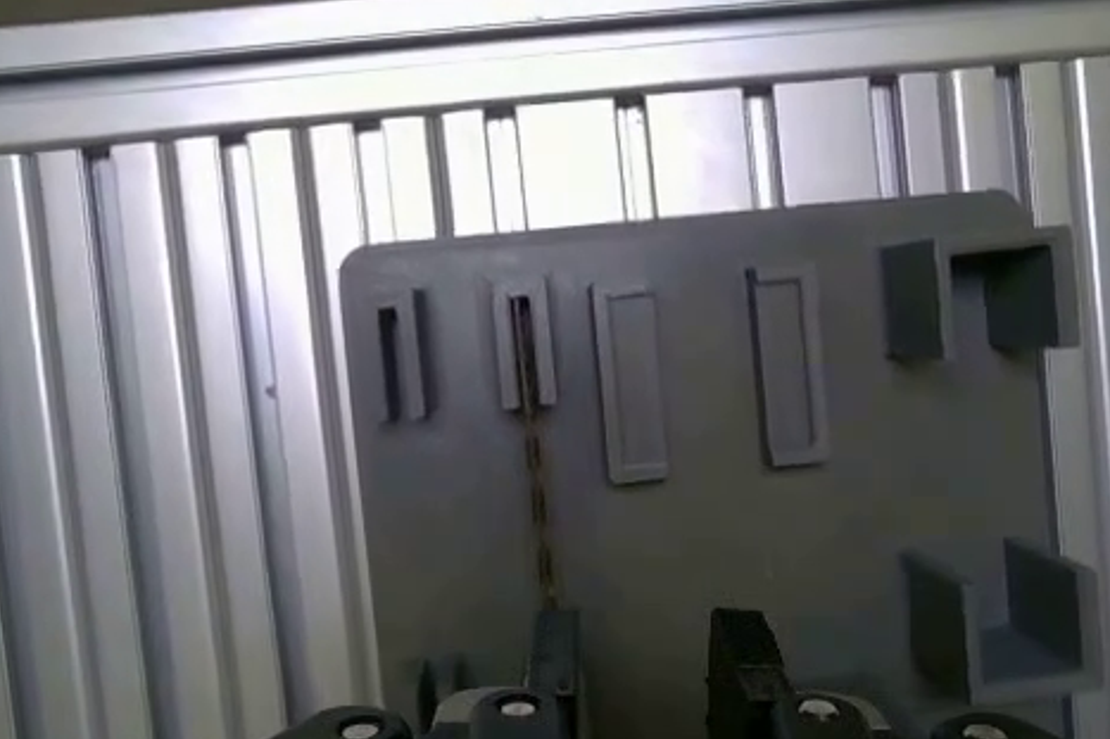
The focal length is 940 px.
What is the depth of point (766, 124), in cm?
28.6
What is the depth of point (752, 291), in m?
0.272
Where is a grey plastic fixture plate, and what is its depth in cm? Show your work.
Pixel: (792, 398)
Opposite edges: (372, 583), (1052, 520)
Apparent span = √((1052 − 372)² + (583 − 520)²) = 683 px
True span ≈ 20.7 cm
Depth = focal length × true span / apparent span = 940 × 20.7 / 683 = 28.5 cm
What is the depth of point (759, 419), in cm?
27.8
